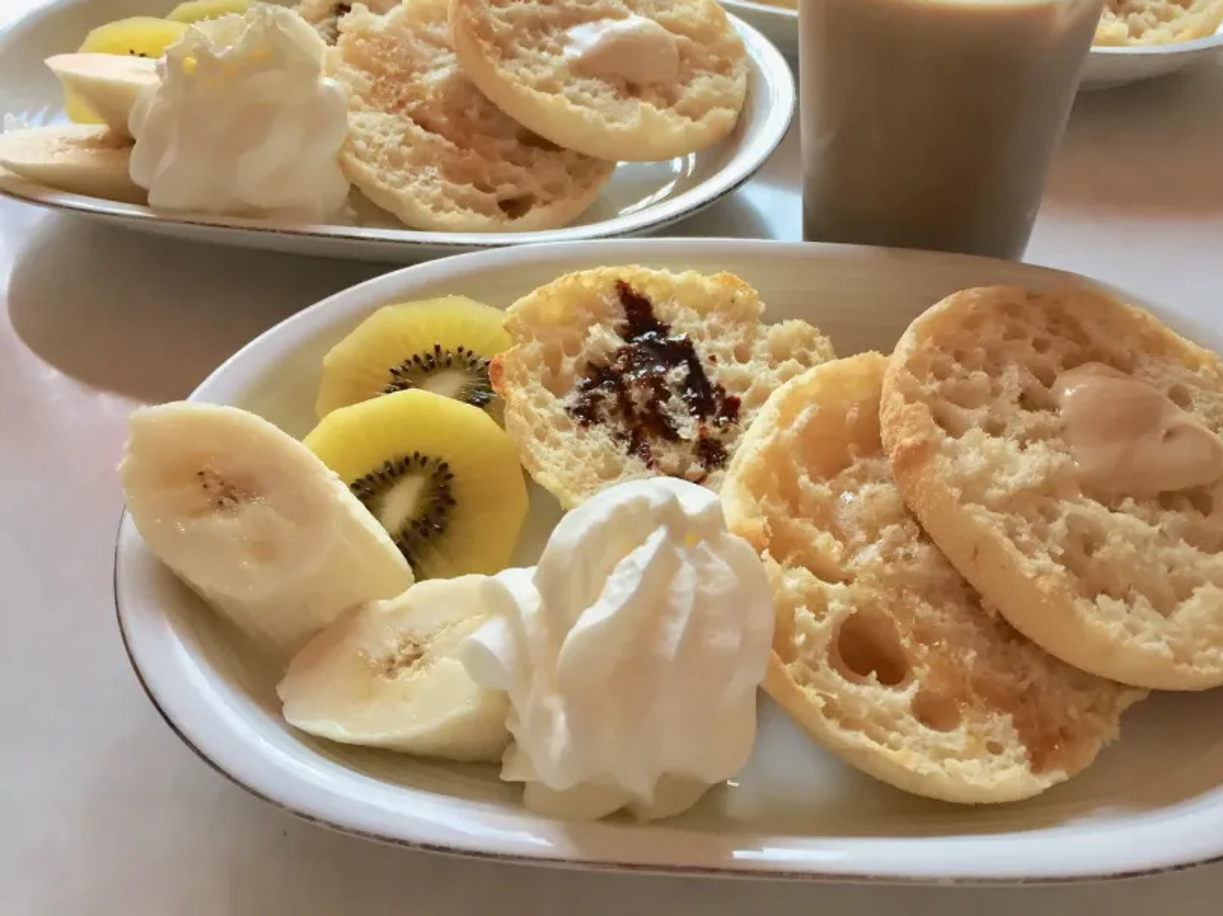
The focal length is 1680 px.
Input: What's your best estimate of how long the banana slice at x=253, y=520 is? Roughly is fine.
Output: 6 cm
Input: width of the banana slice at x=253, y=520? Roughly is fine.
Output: 3 cm
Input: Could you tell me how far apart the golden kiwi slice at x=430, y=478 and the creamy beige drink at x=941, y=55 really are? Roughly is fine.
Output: 15 cm
